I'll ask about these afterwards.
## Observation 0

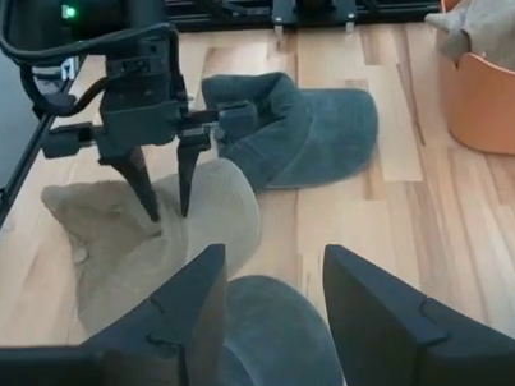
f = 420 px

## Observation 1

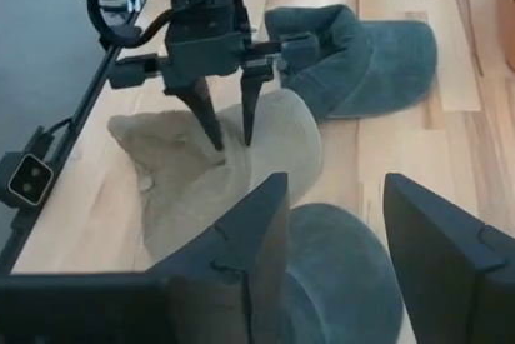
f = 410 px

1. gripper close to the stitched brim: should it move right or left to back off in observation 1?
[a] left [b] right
a
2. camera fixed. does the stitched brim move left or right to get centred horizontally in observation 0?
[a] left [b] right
a
